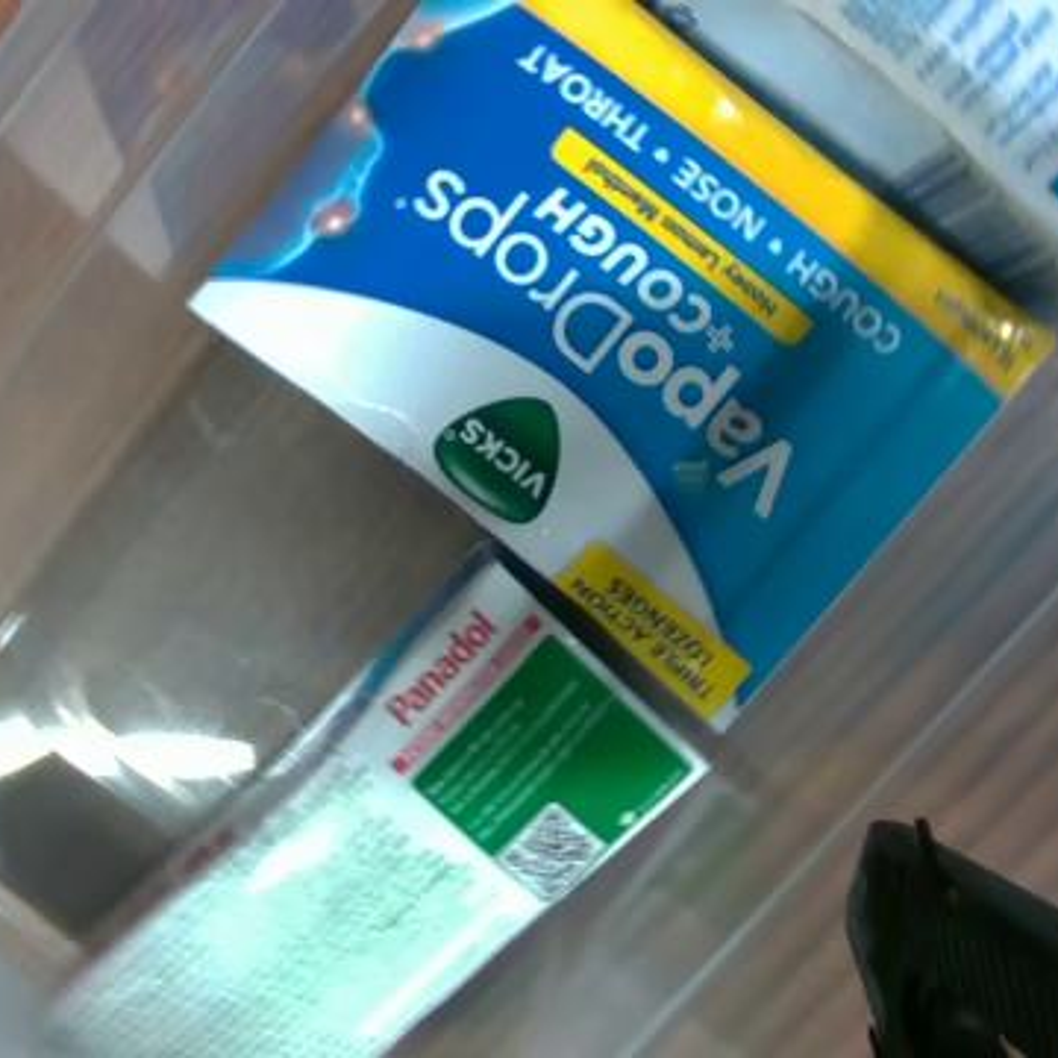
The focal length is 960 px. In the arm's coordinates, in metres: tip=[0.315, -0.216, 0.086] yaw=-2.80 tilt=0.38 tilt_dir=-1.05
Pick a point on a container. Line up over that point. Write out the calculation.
Container: at (33, 533)
Spot straight below the gripper: (417, 707)
Gap right in the picture ≈ -0.080 m
Gap up in the picture ≈ 0.023 m
Picture right, in the arm's axes = (cos(yaw), sin(yaw)) = (cos(-2.80), sin(-2.80)) = (-0.942, -0.335)
Picture up, in the arm's axes = (-sin(yaw), cos(yaw)) = (0.335, -0.942)
Move = gap right · picture right + gap up · picture up = -0.080 · (-0.942, -0.335) + 0.023 · (0.335, -0.942) = (0.083, 0.005) m
Goal = tip + move = (0.315, -0.216) + (0.083, 0.005) = (0.398, -0.211) m
Length of the move = √(0.083² + 0.005²) = 0.083 m
Lined up before moving (within 0.02 m)? 0.083 ≥ 0.02, so no
